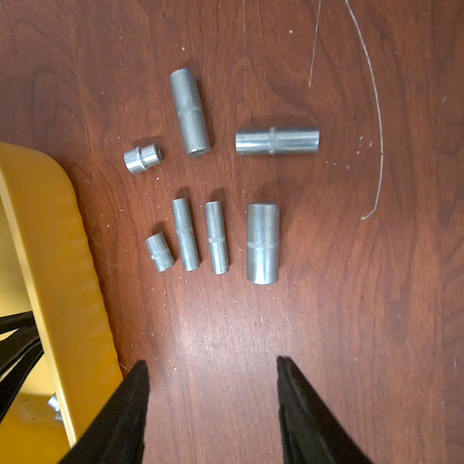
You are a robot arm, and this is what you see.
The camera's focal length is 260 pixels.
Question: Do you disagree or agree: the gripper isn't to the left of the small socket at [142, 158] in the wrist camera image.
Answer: agree

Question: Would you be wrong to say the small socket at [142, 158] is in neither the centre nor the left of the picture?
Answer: yes

